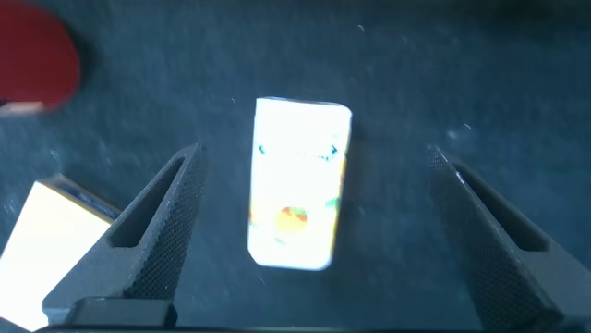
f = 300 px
Camera distance of the carton at (299, 198), in centimeters? Digits only.
=> 13.7
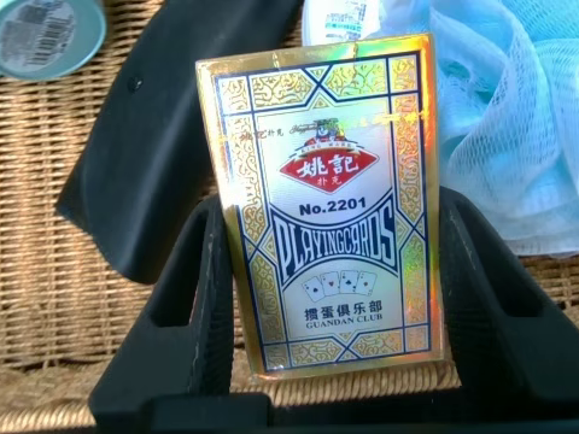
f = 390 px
Camera distance of the teal container at (34, 36), in centimeters? Digits only.
=> 18.3
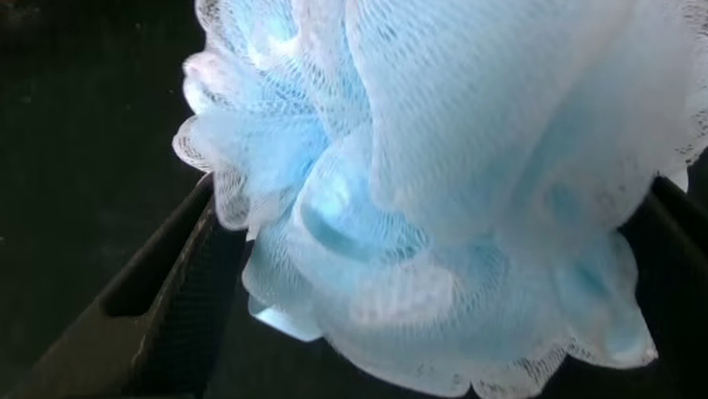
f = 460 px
Camera distance of pixel (285, 264), in centimeters? Digits only.
=> 9.8
